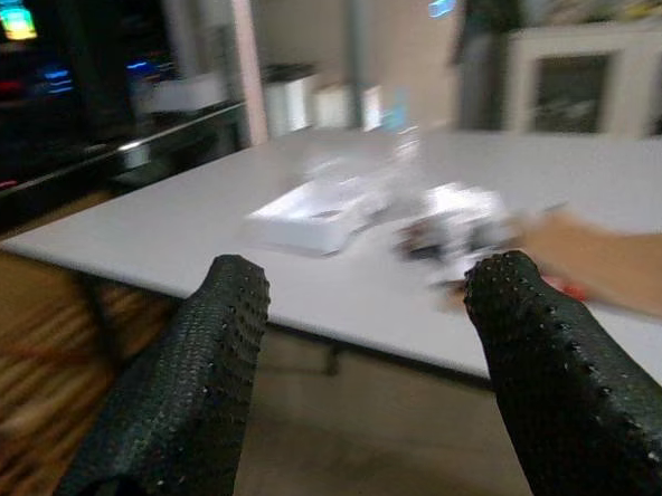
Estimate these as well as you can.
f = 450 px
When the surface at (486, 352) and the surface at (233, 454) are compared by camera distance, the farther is the surface at (486, 352).
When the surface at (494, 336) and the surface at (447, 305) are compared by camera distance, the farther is the surface at (447, 305).
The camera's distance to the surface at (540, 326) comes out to 72 mm.
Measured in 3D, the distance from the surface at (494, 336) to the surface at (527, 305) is 12 mm.
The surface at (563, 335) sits 68 mm from the camera.
